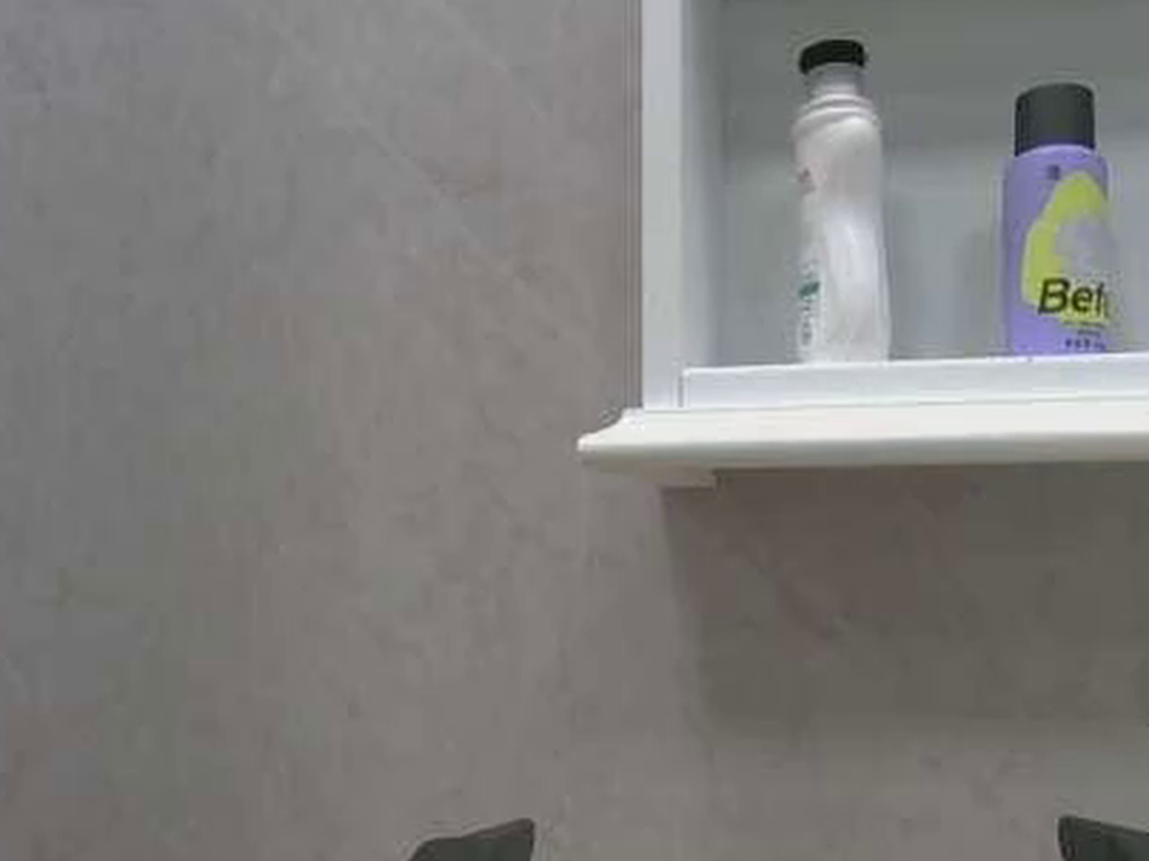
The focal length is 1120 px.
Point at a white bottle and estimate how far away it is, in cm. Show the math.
Location: (836, 203)
Endpoints: (800, 203), (883, 200)
Span in pixels = √((883 − 800)² + (203 − 200)²) = 83 px
Physical span ≈ 3.6 cm
Distance from the camera = focal length × physical span ÷ span in pixels = 1120 × 3.6 ÷ 83 = 48.6 cm
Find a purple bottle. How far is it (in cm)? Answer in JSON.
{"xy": [1056, 223], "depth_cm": 46.6}
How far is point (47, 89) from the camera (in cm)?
64.6
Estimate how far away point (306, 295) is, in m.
0.62
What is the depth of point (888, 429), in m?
0.43
